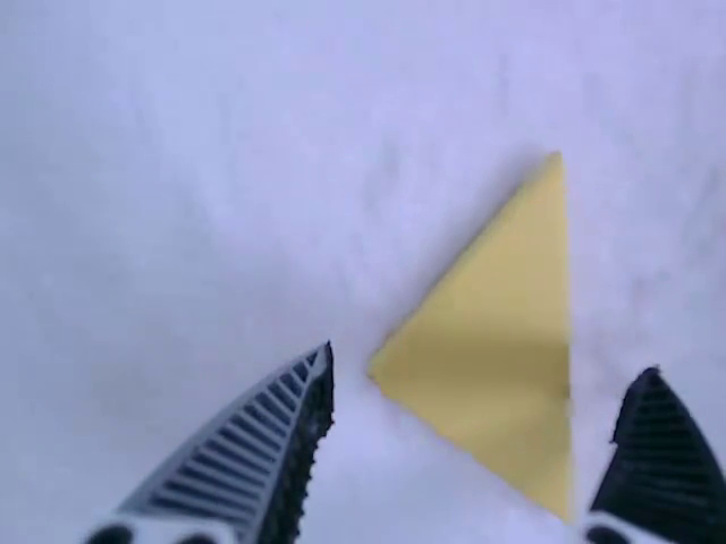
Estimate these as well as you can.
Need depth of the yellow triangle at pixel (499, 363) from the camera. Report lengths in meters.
Approximately 0.131m.
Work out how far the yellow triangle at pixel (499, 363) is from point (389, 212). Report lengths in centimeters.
Close to 4.8cm.
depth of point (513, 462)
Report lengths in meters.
About 0.138m.
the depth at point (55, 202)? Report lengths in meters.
Point (55, 202) sits about 0.128m away.
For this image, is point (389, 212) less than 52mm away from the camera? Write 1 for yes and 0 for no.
0
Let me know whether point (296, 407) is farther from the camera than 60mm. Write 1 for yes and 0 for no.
1
